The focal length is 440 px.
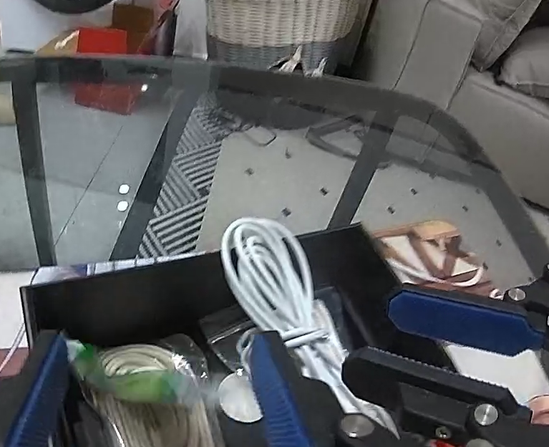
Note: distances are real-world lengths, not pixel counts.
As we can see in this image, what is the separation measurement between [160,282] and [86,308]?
0.114 ft

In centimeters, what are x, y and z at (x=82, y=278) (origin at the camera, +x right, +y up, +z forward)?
(-7.6, -2.2, 16.3)

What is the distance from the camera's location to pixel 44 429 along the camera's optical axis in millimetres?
80

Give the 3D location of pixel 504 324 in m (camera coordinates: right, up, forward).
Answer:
(0.082, -0.033, 0.134)

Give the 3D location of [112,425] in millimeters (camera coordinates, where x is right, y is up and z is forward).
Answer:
(-68, -91, 172)

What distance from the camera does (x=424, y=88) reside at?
3.734 feet

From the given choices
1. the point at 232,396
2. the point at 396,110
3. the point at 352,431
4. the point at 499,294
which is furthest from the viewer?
the point at 396,110

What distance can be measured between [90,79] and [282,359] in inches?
18.14

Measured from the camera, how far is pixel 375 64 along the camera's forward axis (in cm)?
131.2

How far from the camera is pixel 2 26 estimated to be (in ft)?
3.82

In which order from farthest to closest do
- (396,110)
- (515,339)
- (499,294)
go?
1. (396,110)
2. (499,294)
3. (515,339)

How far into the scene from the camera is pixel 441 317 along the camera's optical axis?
0.15 metres

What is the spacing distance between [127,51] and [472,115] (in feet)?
3.19

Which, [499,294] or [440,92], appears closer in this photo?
[499,294]

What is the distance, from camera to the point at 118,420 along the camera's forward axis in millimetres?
174

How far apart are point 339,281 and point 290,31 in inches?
36.13

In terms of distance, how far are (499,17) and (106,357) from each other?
1325mm

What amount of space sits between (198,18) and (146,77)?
2.890 ft

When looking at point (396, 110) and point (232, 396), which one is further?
point (396, 110)

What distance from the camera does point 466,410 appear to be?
10.6 centimetres

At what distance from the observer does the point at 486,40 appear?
3.670ft

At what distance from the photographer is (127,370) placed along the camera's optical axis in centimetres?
19.2

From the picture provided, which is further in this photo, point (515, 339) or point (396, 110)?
point (396, 110)
